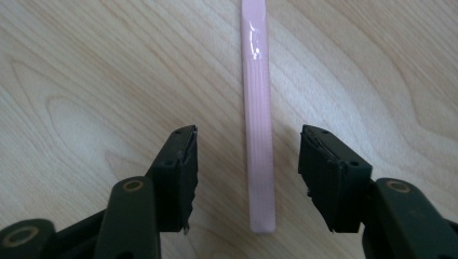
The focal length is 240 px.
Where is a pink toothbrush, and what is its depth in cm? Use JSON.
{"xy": [259, 149], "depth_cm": 11.8}
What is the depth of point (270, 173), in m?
0.118
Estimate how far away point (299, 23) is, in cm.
11.5
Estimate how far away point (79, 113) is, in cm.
12.3
